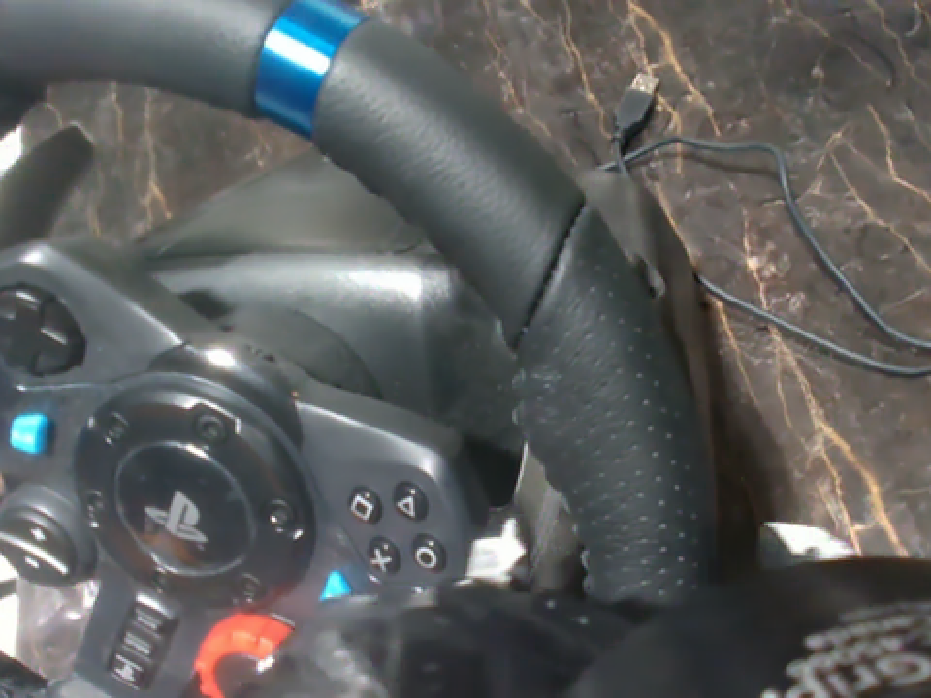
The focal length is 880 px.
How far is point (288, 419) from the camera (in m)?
0.214
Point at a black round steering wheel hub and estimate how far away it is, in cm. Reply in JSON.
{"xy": [185, 462], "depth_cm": 22.3}
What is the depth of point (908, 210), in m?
0.404
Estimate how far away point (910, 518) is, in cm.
34.9
